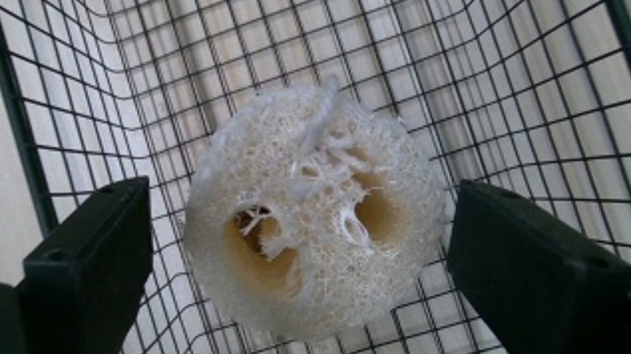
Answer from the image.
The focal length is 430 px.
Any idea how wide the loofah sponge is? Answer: 0.057 m.
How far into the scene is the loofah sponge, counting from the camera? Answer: 0.098 m.
